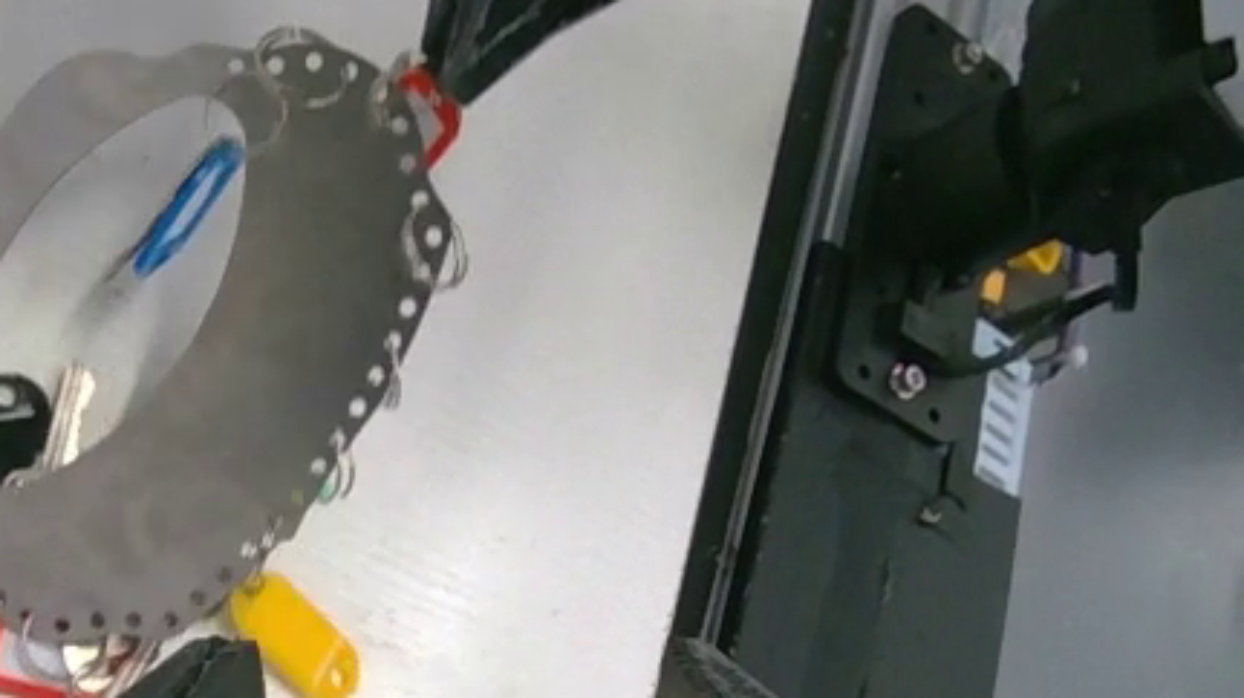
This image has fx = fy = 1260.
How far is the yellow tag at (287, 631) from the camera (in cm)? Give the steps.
Physical span ≈ 4.6 cm
Endpoints: (244, 583), (346, 697)
Span in pixels = √((346 − 244)² + (697 − 583)²) = 153 px
Distance from the camera = focal length × physical span ÷ span in pixels = 1260 × 4.6 ÷ 153 = 37.9 cm
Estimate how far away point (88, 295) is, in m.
0.365
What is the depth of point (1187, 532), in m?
0.593
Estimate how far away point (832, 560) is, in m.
0.480
